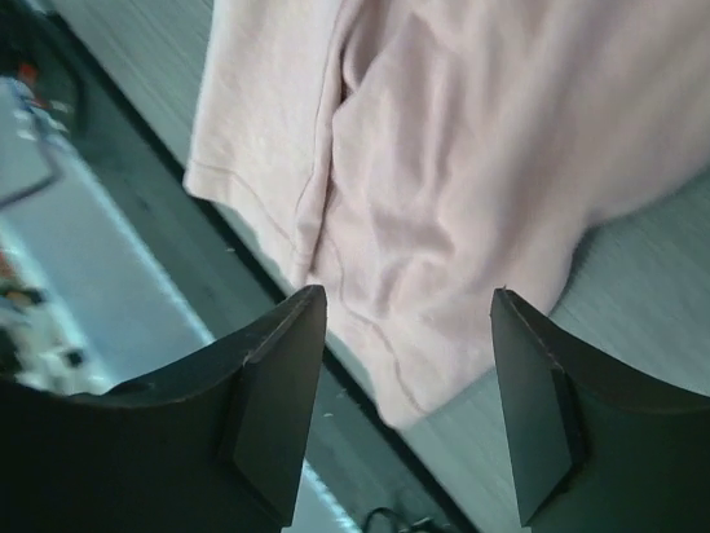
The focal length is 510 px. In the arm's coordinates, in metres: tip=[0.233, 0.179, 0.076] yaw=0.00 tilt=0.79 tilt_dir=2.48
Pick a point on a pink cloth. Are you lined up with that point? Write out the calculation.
Pink cloth: pixel (432, 102)
Where the gripper would land, going straight down: (498, 240)
Gap right in the picture ~ -0.032 m
Gap up in the picture ~ 0.047 m
Picture right, in the arm's axes = (cos(yaw), sin(yaw)) = (cos(0.00), sin(0.00)) = (1.000, 0.000)
Picture up, in the arm's axes = (-sin(yaw), cos(yaw)) = (0.000, 1.000)
Move = gap right * picture right + gap up * picture up = -0.032 * (1.000, 0.000) + 0.047 * (0.000, 1.000) = (-0.032, 0.047) m
Goal = tip + move = (0.233, 0.179) + (-0.032, 0.047) = (0.201, 0.226) m
Distance to move = sqrt((-0.032)**2 + 0.047**2) = 0.057 m
Lined up (within 0.02 m)? 0.057 >= 0.02, so no
